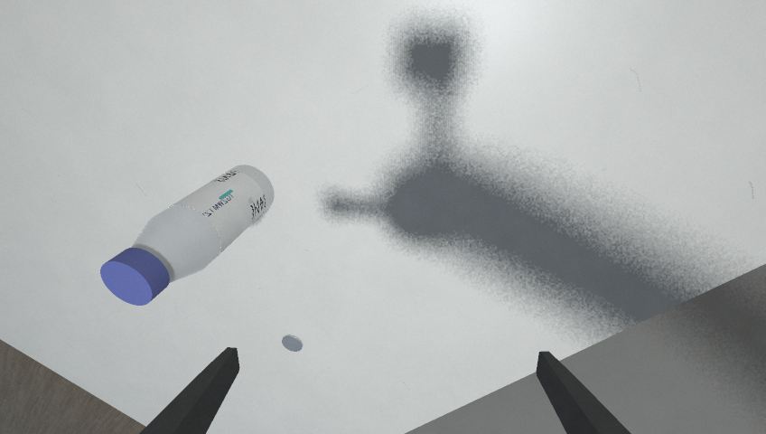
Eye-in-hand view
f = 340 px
### Up or down, and how much, to bring the fingers in line with the spot at column 375, row 139 in the wrist camera picture? Round it. Tell me briefly.
Around 7 centimetres up, I think.

### How far laterally do the gripper fingers have to travel to be aligned with the bottle located at column 188, row 234? Round it. Tell me briefly.
I'd say 12 centimetres to the left.

### Please estimate the fingertips' distance from the coin located at column 292, row 343. Round it. Tell me briefly.
Looks like 28 centimetres.

### Where do I need to move, side to side and up and down, to be pointing at the spot at column 112, row 57? Round it. Tell me briefly.
21 centimetres to the left and 13 centimetres up.

### Relative move from jaws to the spot at column 593, row 202? Round it. Tell me briefly.
15 centimetres to the right, 3 centimetres up and 13 centimetres forward, gripper frame.

### What's the approach-axis offset to the bottle located at column 188, row 234 from the fingertips? Round it. Tell me briefly.
I'd say 9 centimetres.

### In which direction and by how much should the end effector translate sideways to align with the spot at column 375, row 139? Round it. Tell me briefly.
Around 1 centimetre to the left.

### How far ahead along the tool axis is the spot at column 375, row 139 from the TCP? Round it. Tell me briefly.
Roughly 15 centimetres.

